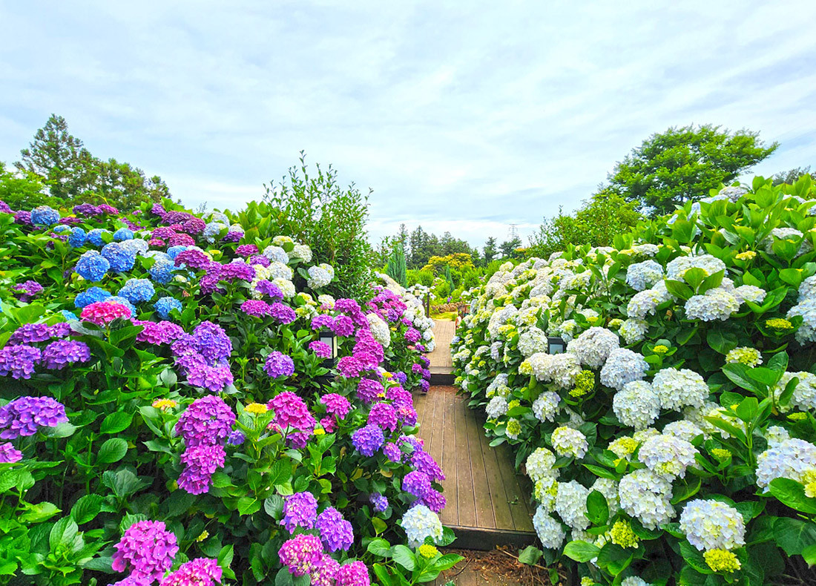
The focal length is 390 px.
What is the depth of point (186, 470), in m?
1.044
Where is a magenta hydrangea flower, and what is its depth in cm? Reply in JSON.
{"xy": [205, 422], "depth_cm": 106.7}
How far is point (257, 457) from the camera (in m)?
1.138
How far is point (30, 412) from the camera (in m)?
0.981
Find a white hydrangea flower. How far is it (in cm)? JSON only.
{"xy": [712, 525], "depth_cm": 101.2}
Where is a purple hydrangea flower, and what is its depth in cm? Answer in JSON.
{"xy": [64, 353], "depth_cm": 109.2}
